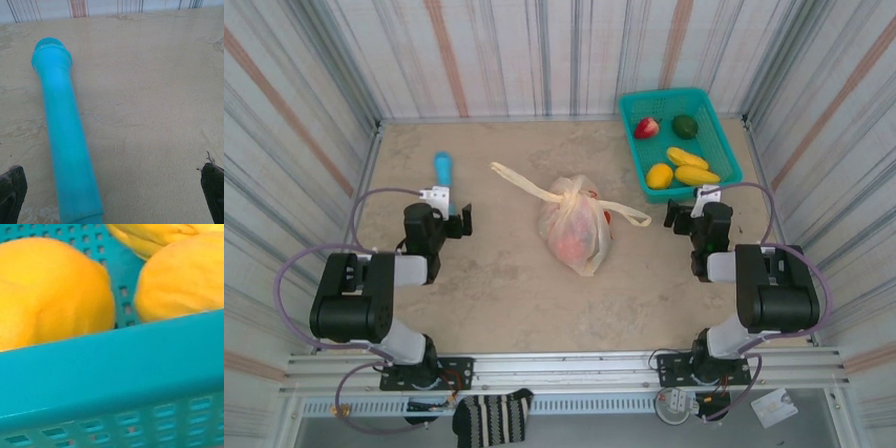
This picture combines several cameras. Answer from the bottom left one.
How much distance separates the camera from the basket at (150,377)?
6.9 centimeters
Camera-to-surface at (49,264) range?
17.5 centimeters
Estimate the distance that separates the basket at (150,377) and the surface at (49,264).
11.6 centimeters
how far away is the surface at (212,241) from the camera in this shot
17.6 centimeters
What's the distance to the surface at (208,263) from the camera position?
16.9 centimeters
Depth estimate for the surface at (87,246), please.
27.9 centimeters
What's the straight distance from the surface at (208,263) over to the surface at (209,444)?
7.3 centimeters
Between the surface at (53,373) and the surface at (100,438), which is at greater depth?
the surface at (100,438)
